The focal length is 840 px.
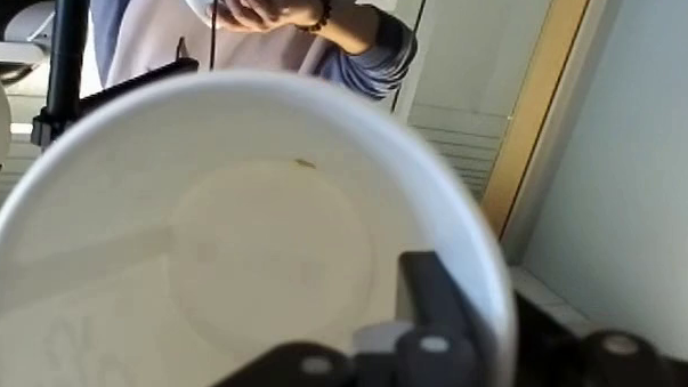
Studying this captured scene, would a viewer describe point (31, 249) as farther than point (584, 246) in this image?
No

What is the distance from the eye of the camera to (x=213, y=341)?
0.200m

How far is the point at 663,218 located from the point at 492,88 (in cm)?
102.3

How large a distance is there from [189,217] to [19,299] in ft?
0.143

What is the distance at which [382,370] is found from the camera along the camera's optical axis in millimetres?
128

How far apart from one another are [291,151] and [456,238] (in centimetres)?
4.8

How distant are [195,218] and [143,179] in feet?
0.067

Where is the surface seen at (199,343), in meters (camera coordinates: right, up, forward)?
(-0.035, -0.036, 0.198)

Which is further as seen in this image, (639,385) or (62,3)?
(62,3)

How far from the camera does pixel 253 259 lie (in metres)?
0.198

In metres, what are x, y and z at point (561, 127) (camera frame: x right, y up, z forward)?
(1.037, 0.315, 4.091)

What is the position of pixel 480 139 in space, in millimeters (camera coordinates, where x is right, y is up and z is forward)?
(679, 267, 4246)

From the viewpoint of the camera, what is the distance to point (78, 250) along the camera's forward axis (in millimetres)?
174

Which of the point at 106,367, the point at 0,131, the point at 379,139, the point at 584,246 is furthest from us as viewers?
the point at 584,246

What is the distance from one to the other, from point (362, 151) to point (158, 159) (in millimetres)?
43

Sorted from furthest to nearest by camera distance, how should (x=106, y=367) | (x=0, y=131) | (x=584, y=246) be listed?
(x=584, y=246)
(x=0, y=131)
(x=106, y=367)

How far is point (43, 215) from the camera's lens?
0.534ft

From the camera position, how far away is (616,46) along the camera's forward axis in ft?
12.233

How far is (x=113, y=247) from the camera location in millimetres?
182

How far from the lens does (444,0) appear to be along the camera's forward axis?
3756 millimetres

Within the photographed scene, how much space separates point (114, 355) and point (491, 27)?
12.693 feet

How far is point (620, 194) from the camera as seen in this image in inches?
146.72

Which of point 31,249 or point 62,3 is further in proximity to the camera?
point 62,3
